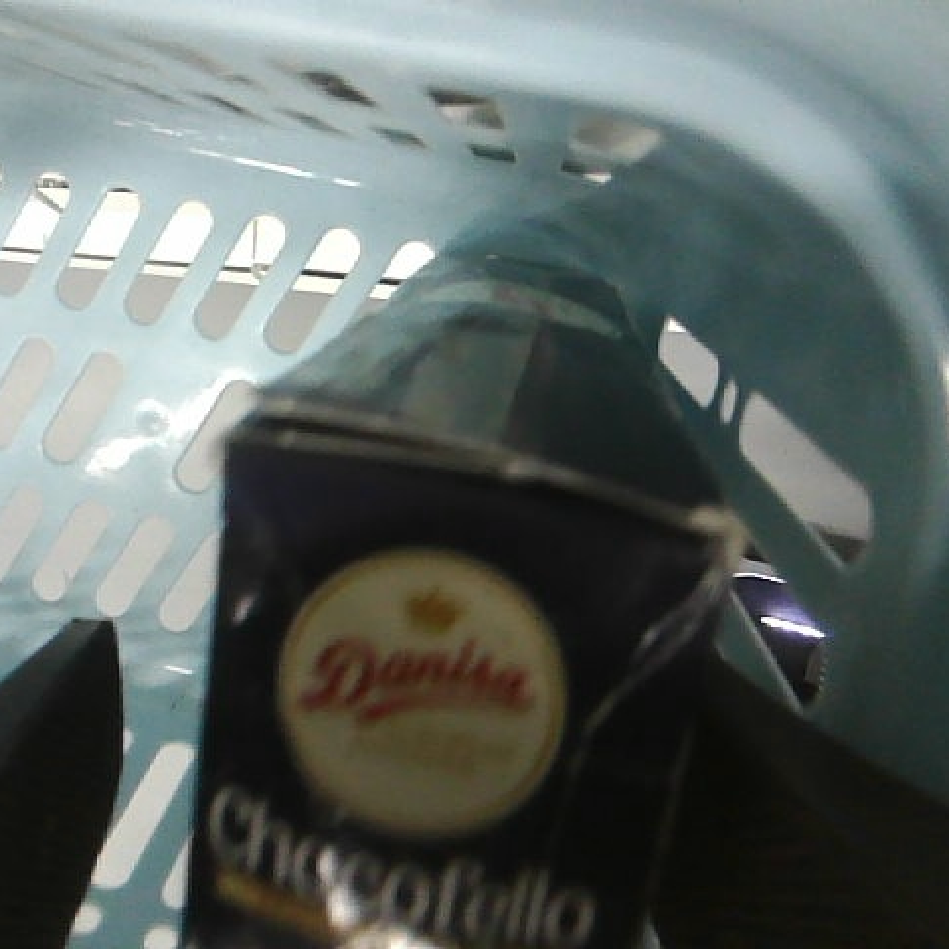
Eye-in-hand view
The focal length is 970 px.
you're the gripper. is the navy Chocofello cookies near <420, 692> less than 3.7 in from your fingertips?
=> Yes
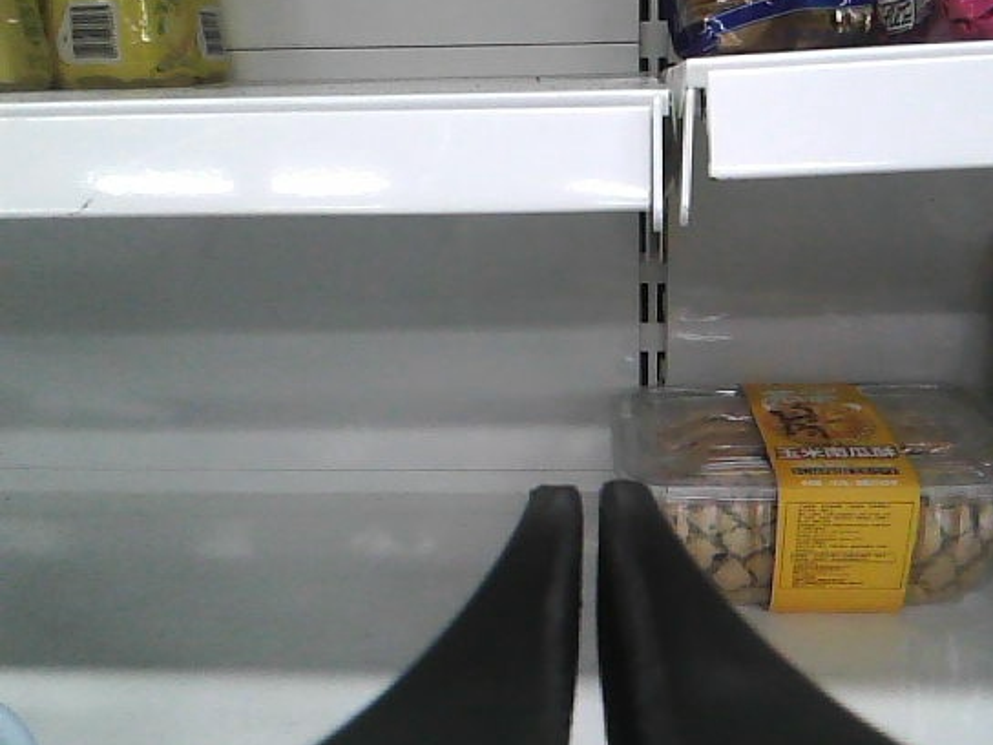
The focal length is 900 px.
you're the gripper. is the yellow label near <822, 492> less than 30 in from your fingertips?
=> Yes
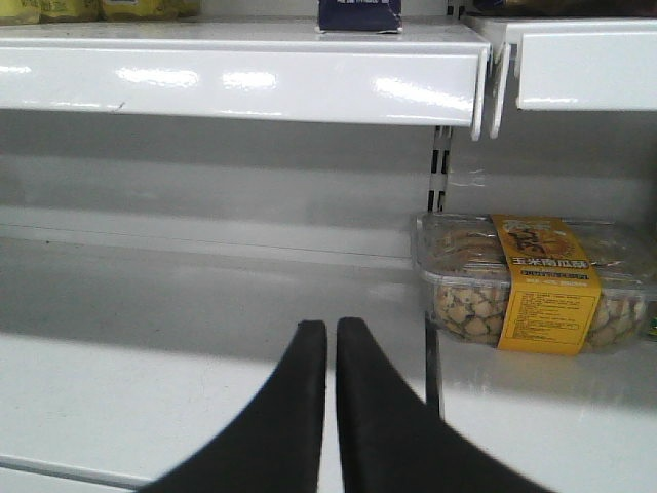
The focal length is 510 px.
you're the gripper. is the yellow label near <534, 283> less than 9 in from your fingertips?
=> No
